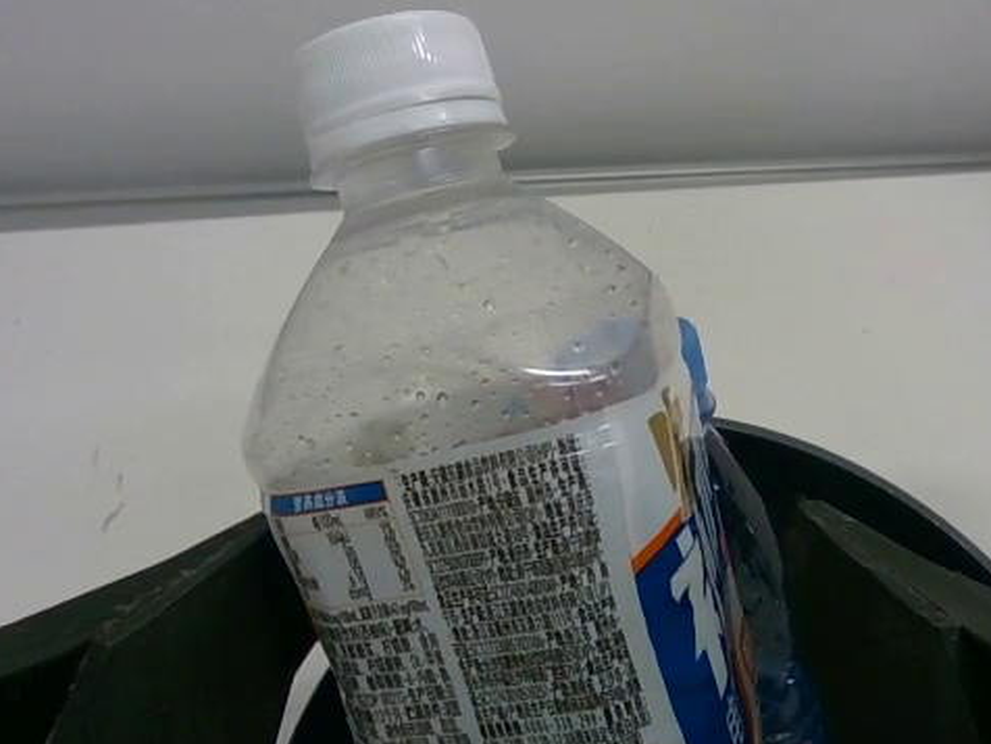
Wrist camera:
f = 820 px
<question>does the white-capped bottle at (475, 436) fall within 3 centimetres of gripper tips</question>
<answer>Nope</answer>
